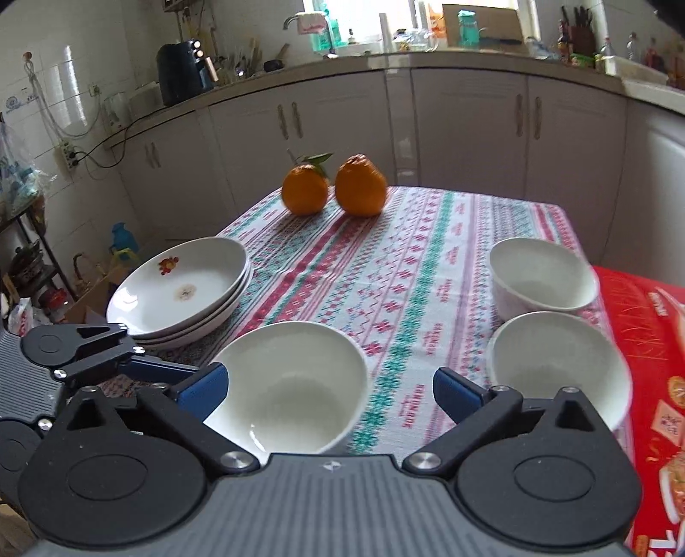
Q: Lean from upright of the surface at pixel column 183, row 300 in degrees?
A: 84
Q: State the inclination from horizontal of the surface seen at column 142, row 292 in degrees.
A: 46
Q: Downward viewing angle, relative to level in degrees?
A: 35
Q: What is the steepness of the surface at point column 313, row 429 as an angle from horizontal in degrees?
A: 6
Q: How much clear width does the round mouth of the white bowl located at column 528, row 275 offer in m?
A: 0.102
